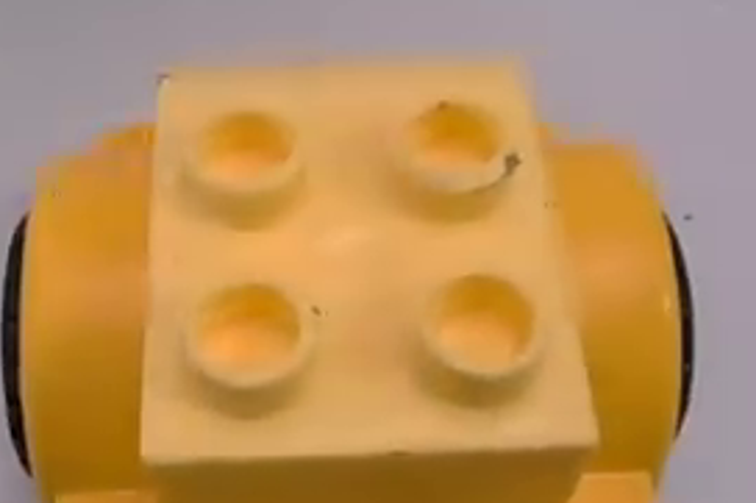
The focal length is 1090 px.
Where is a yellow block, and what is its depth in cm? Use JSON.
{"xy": [365, 348], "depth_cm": 7.9}
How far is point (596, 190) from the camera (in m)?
0.096
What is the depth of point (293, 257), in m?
0.083
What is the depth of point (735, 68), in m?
0.148
